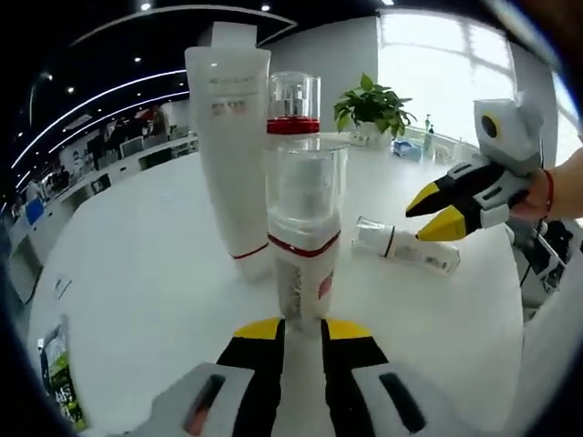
Find the distance between pixel <261, 140> and the camera. Measure in meters. Roughly is fine.
Answer: 0.12 m
Say whether pixel <215, 84> sits closer to the lens than pixel <175, 133> does.
Answer: yes
Estimate depth: pixel <291, 67>. Measure in meters. Roughly is fine.
Answer: 2.09 m
Work out whether pixel <240, 271> or pixel <341, 82> is the more distant one.
Answer: pixel <341, 82>
Estimate the distance from the camera to pixel <314, 280>. Measure in meters. Roughly is fine.
Answer: 0.10 m
